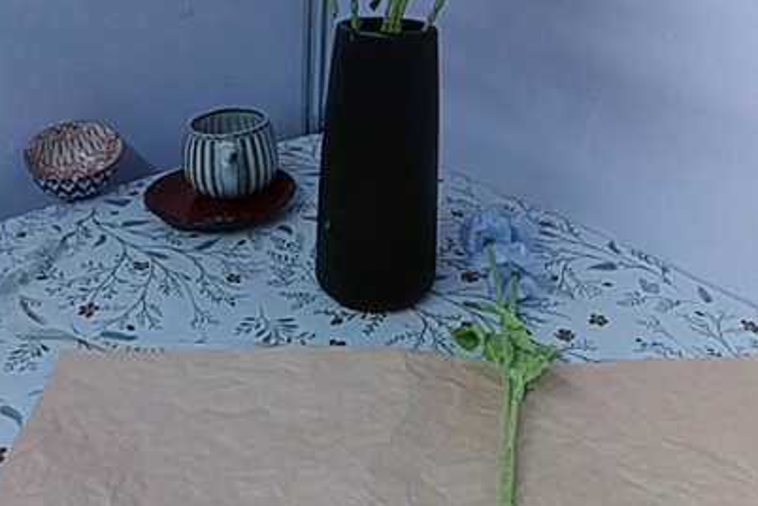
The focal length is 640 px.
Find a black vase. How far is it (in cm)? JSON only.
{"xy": [379, 184], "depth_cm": 44.7}
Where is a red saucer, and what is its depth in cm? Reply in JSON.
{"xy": [168, 199], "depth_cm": 61.5}
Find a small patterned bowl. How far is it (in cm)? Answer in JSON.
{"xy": [72, 157], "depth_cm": 65.7}
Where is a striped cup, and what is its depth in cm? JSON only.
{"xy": [232, 142], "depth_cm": 58.6}
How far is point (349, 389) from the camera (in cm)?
39.6
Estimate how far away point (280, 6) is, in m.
0.803
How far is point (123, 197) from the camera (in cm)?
64.4
